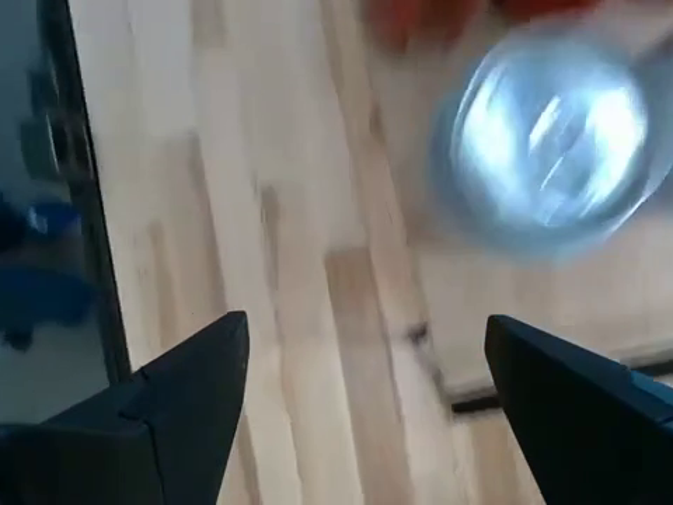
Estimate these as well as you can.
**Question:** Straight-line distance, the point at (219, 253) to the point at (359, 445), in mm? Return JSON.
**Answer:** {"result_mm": 204}

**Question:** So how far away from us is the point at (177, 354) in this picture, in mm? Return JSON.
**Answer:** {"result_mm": 81}

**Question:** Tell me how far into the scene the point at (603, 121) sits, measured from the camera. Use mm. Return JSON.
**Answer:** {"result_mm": 117}

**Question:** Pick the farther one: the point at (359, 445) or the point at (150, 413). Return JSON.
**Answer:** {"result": "point at (359, 445)"}

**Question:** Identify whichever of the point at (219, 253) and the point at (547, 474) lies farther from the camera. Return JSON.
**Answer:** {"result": "point at (219, 253)"}

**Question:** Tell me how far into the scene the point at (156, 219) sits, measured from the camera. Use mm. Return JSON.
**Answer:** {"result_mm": 395}

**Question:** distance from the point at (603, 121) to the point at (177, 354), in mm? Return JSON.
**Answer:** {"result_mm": 116}

